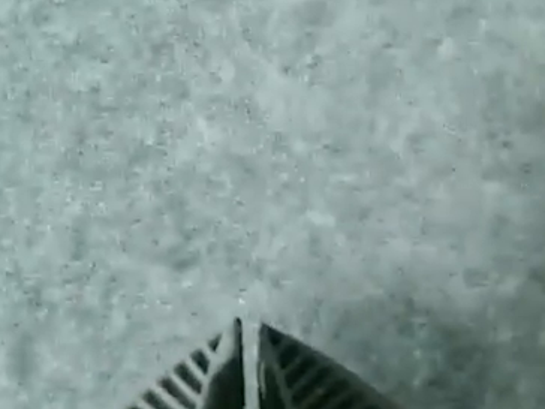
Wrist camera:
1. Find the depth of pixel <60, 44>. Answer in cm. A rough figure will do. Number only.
19
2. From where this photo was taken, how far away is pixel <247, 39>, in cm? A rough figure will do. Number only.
18
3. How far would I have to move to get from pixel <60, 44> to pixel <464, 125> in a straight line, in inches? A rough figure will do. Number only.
4
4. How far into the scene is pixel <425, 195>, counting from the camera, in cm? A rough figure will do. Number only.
16
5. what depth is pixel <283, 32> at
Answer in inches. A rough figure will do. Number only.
7
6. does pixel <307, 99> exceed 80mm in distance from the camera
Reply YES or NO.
YES.
